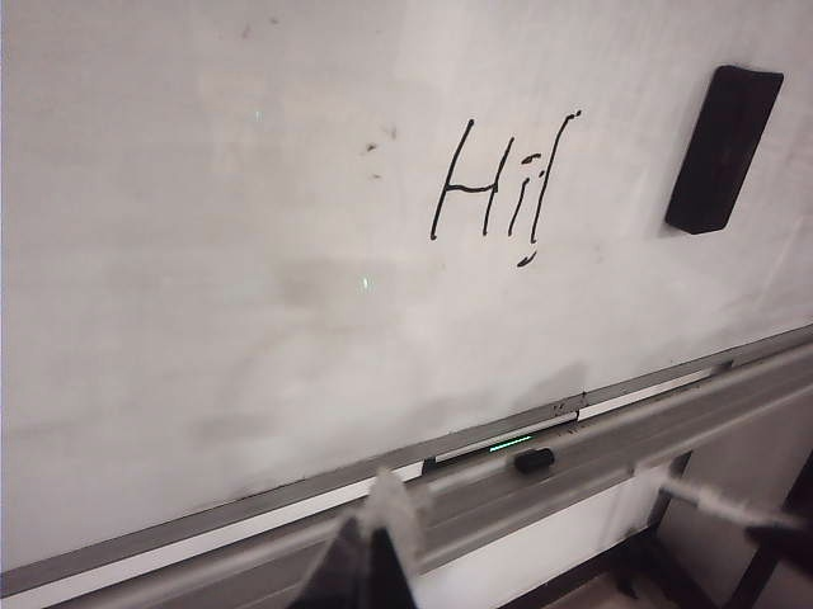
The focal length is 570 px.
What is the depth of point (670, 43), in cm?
38.6
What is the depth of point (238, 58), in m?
0.246
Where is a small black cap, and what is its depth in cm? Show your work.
Position in the image: (534, 461)
Edge pixels: (512, 464), (554, 460)
Span in the image = sqrt((554 - 512)^2 + (464 - 460)^2) = 42 px
Physical span ≈ 3.8 cm
Distance = focal length * physical span / span in the image = 570 * 3.8 / 42 = 51.6 cm
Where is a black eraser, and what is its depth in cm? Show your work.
Position in the image: (724, 149)
Edge pixels: (691, 138), (753, 159)
Span in the image = sqrt((753 - 691)^2 + (159 - 138)^2) = 65 px
Physical span ≈ 5.4 cm
Distance = focal length * physical span / span in the image = 570 * 5.4 / 65 = 47.4 cm
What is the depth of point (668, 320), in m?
0.577
